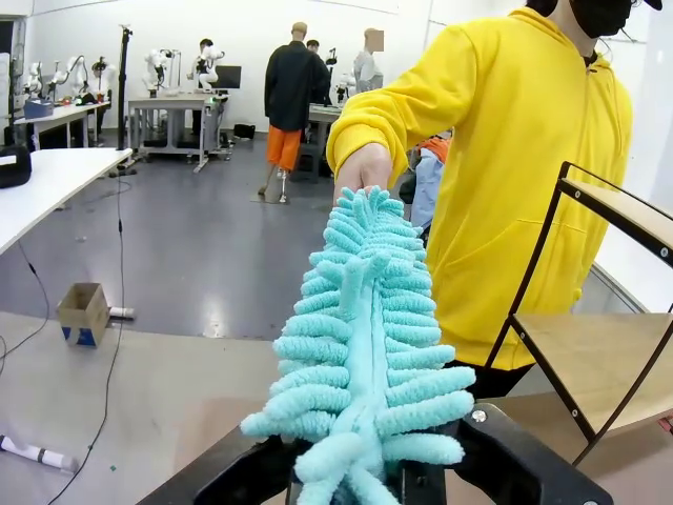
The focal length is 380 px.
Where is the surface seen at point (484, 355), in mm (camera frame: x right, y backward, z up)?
(290, -738, -172)

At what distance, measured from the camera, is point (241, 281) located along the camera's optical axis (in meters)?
2.235

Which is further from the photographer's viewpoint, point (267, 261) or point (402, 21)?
point (402, 21)

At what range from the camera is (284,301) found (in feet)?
6.976

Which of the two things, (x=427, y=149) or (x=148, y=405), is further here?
(x=427, y=149)

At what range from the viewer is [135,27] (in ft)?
12.368

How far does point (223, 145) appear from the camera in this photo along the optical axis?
15.607 ft

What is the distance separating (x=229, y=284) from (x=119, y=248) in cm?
91.9

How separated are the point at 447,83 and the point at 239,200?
3014 mm

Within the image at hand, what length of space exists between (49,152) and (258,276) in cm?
141.2

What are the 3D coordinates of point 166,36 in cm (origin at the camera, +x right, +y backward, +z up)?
(-234.9, -396.8, 312.0)

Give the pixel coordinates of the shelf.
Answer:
[594, 351]

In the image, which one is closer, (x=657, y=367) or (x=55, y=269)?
(x=657, y=367)

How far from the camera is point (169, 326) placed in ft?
5.843

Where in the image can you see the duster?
(362, 337)

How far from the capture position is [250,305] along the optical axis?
2.042m

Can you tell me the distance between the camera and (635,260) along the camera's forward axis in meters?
1.176

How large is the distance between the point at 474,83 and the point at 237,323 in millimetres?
1659

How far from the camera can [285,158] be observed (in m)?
3.250
